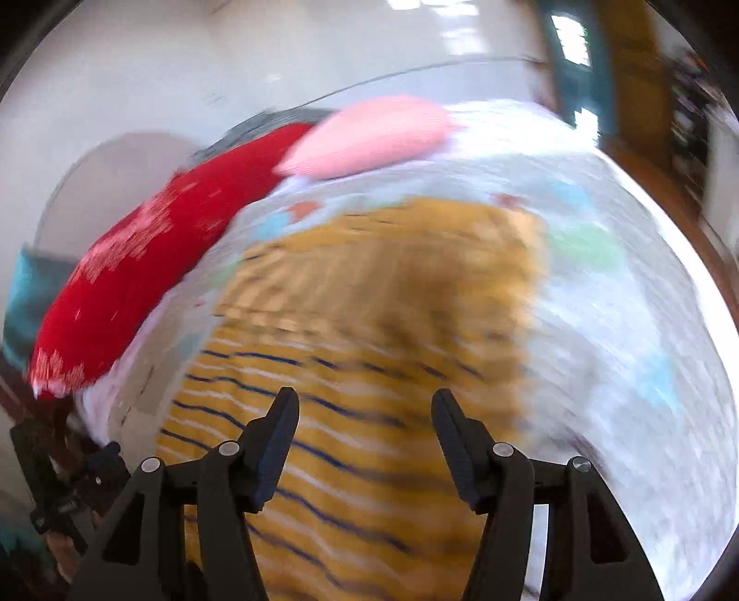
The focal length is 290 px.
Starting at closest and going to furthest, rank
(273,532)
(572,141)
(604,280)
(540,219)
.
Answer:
1. (273,532)
2. (604,280)
3. (540,219)
4. (572,141)

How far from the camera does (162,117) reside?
3.578 ft

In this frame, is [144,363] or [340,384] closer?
[340,384]

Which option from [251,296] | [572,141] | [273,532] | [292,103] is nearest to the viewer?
[273,532]

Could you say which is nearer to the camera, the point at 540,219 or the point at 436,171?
the point at 540,219

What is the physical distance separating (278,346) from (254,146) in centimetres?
84.7

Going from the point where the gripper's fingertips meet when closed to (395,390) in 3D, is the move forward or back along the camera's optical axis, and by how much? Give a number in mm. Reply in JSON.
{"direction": "forward", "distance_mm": 79}

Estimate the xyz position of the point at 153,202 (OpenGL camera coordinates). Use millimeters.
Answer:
(-533, 293, -527)

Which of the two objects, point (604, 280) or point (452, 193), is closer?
point (604, 280)

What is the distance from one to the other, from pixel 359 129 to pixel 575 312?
0.547m

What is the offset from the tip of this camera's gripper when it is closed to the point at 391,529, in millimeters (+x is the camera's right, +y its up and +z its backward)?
(16, -96, -14)

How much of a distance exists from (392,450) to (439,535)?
0.068 m

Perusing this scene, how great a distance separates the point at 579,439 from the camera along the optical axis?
142 millimetres

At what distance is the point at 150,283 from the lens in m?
0.532

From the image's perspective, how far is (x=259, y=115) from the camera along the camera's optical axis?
3.304 feet

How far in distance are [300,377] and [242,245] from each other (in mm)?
423

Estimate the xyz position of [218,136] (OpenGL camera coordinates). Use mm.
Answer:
(-1063, 1322, -1556)

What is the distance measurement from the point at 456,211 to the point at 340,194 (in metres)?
0.293

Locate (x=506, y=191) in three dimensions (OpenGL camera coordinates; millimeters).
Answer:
(217, 194, -366)

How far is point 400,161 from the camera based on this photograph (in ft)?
1.859

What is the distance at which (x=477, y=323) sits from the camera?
21.7 cm

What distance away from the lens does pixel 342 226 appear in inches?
16.98

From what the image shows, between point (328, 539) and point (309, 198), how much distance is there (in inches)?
23.75

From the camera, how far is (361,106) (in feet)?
1.789

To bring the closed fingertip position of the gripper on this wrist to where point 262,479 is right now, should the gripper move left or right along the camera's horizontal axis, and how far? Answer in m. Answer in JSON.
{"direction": "left", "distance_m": 0.030}

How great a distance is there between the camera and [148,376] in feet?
1.223

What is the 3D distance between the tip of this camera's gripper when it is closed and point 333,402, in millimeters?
102
